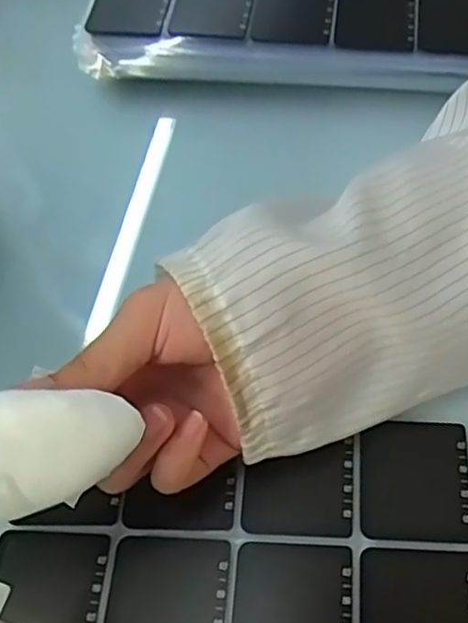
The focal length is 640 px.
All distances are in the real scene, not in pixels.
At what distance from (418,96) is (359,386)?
223 millimetres

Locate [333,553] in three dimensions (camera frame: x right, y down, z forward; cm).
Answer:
(4.3, 10.5, 27.1)

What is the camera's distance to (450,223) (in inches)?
10.53

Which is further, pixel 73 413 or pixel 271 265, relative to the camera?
pixel 271 265

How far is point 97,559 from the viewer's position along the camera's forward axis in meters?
0.281

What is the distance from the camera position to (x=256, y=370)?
0.796 feet

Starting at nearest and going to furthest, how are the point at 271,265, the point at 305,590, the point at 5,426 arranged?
the point at 5,426
the point at 271,265
the point at 305,590

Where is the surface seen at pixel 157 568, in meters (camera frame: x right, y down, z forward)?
(-0.033, 0.111, 0.277)

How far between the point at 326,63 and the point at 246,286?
217mm

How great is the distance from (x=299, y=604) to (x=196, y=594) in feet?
0.143

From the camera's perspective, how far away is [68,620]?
0.269m

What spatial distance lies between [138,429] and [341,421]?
9.3cm

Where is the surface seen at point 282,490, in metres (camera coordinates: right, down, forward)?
(0.022, 0.082, 0.290)

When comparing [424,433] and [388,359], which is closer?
[388,359]

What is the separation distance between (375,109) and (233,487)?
0.260m

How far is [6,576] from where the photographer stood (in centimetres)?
27.9

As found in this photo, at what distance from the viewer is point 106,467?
0.221m

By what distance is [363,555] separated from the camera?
270 millimetres

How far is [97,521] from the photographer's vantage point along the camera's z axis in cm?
28.9

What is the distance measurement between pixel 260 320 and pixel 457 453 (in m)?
0.123

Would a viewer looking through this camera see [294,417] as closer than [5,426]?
No

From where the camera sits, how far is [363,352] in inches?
10.10

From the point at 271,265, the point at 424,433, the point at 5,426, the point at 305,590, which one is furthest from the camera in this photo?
the point at 424,433
